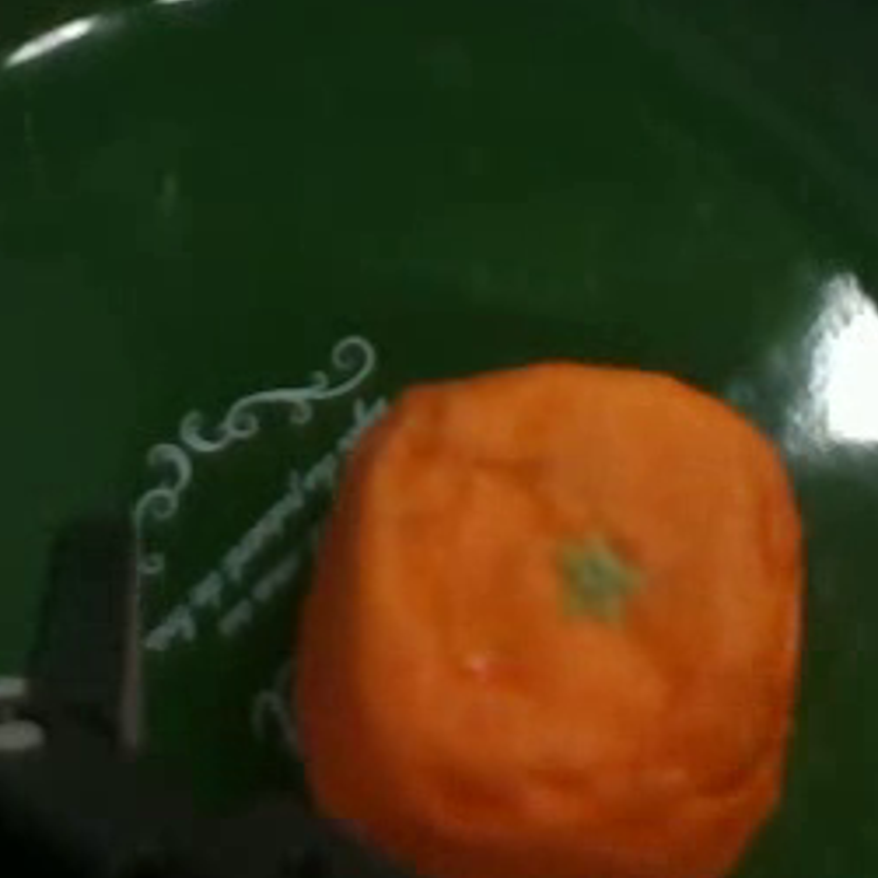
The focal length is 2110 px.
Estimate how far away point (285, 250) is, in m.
0.277
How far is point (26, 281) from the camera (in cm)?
27.6
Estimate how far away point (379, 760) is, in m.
0.215
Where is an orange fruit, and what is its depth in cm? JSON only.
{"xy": [550, 655], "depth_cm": 21.2}
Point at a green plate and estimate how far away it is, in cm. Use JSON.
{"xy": [285, 103], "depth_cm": 28.2}
